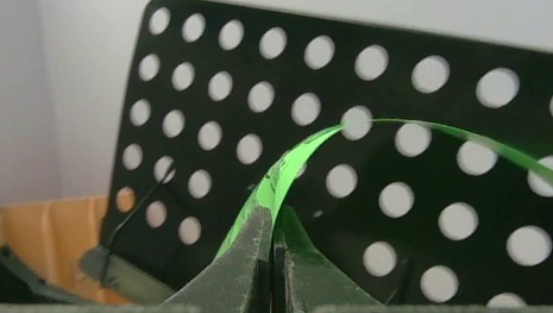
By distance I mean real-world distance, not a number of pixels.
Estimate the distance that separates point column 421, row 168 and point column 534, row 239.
0.078 meters
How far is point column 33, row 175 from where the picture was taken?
1.069 meters
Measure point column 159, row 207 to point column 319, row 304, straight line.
0.405 meters
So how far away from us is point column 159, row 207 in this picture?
0.467 meters
